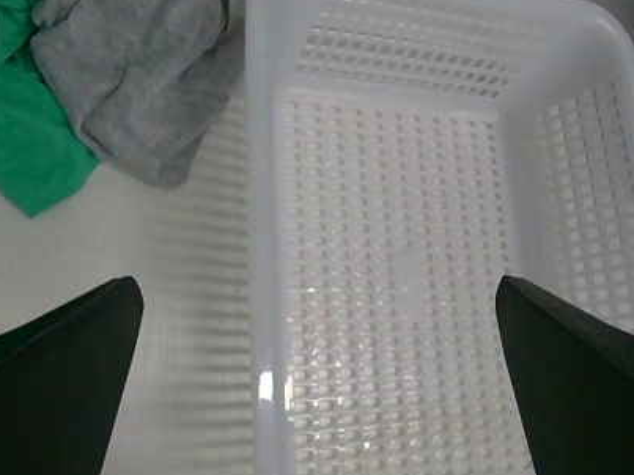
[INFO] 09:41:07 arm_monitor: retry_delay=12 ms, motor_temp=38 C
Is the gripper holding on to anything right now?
No, nothing.

Range to the spot at pixel (84, 189)?
37.1 cm

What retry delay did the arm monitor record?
12 ms

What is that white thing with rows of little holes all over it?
It's an empty white plastic basket.

What is the depth value of the white plastic basket at (265, 147)?
30.1 cm

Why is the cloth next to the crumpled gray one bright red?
The cloth beside the gray one is actually green, not red.

Depth ordering question: the spot at pixel (44, 25) in front of the spot at pixel (241, 104) relative to the camera? Write 1 for yes and 0 for no.
1

